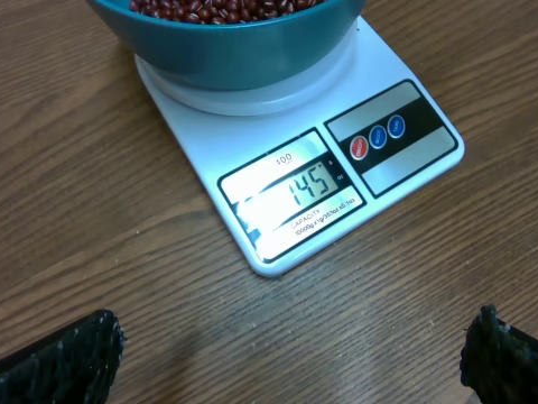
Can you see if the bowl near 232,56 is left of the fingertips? Yes.
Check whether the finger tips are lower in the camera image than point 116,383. No.
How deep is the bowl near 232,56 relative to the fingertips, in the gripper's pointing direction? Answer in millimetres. Approximately 100 millimetres.
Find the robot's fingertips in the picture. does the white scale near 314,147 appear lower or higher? Higher.
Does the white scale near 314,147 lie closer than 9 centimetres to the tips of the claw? No.
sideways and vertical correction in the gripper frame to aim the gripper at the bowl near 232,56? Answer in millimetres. Left: 29 millimetres and up: 60 millimetres.
